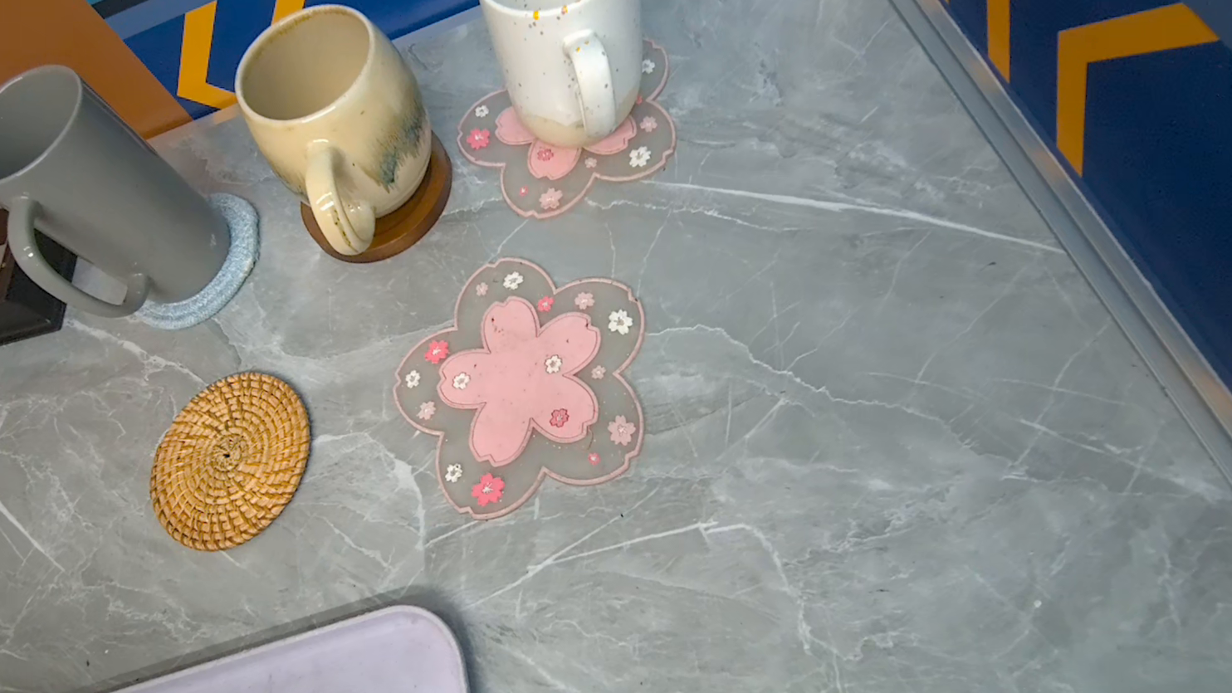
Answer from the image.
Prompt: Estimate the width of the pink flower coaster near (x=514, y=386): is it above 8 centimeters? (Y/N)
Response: Y

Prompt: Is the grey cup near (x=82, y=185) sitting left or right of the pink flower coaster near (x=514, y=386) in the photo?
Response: left

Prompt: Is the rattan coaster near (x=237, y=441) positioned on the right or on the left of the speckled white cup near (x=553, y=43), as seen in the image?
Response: left

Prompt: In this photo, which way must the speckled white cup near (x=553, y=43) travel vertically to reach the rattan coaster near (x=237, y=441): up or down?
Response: down

